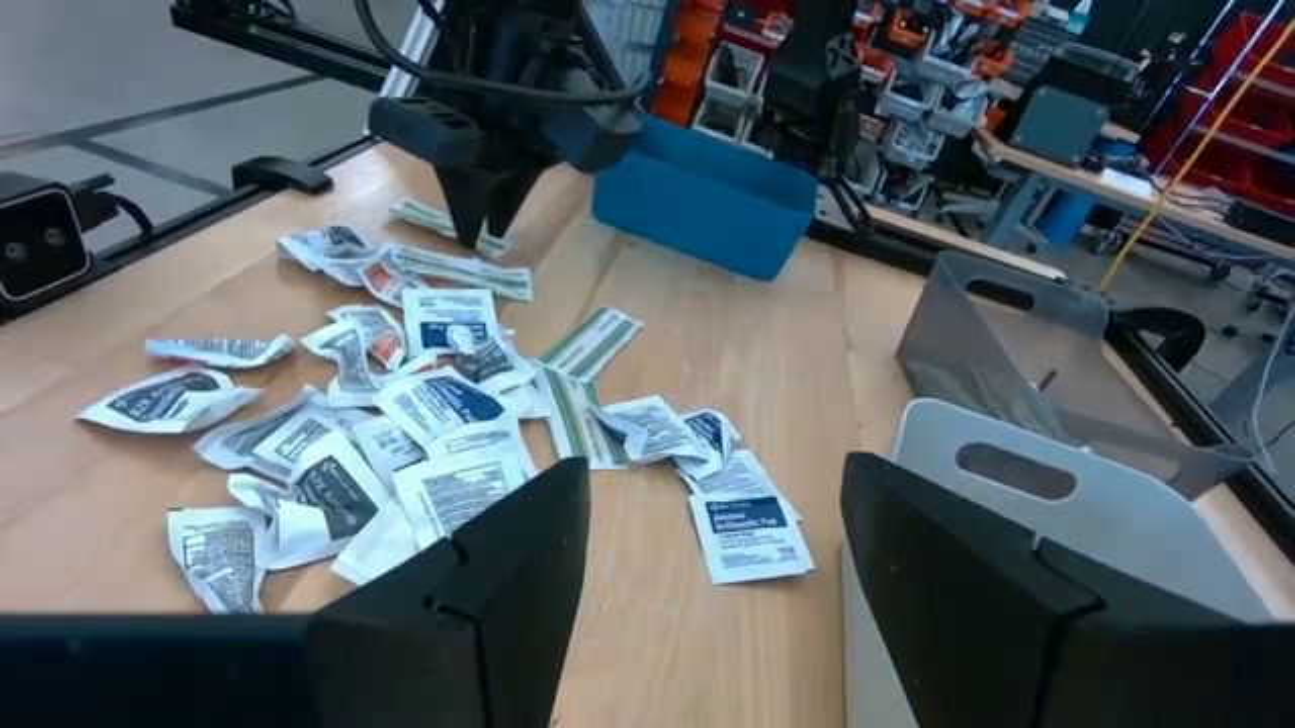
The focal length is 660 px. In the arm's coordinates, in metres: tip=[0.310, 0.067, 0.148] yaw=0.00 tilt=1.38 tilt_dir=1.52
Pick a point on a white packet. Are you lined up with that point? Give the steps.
White packet: pixel (213, 534)
Going straight down, the gripper lands: below the image
Offset right in the image ~ -0.142 m
Offset up in the image ~ 0.086 m
Image right, in the arm's axes = (cos(yaw), sin(yaw)) = (cos(0.00), sin(0.00)) = (1.000, 0.000)
Image up, in the arm's axes = (-sin(yaw), cos(yaw)) = (0.000, 1.000)
Move = offset right * image right + offset up * image up = -0.142 * (1.000, 0.000) + 0.086 * (0.000, 1.000) = (-0.142, 0.086) m
New position = tip + move = (0.310, 0.067) + (-0.142, 0.086) = (0.168, 0.153) m
Length of the move = sqrt((-0.142)**2 + 0.086**2) = 0.166 m
Lined up (within 0.02 m)? 0.166 >= 0.02, so no
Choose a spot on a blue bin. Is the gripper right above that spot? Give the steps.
Blue bin: pixel (695, 193)
Going straight down, the gripper lands: below the image
Offset right in the image ~ 0.044 m
Offset up in the image ~ 0.436 m
Image right, in the arm's axes = (cos(yaw), sin(yaw)) = (cos(0.00), sin(0.00)) = (1.000, 0.000)
Image up, in the arm's axes = (-sin(yaw), cos(yaw)) = (0.000, 1.000)
Move = offset right * image right + offset up * image up = 0.044 * (1.000, 0.000) + 0.436 * (0.000, 1.000) = (0.044, 0.436) m
New position = tip + move = (0.310, 0.067) + (0.044, 0.436) = (0.354, 0.503) m
Length of the move = sqrt(0.044**2 + 0.436**2) = 0.438 m
Lined up (within 0.02 m)? 0.438 >= 0.02, so no
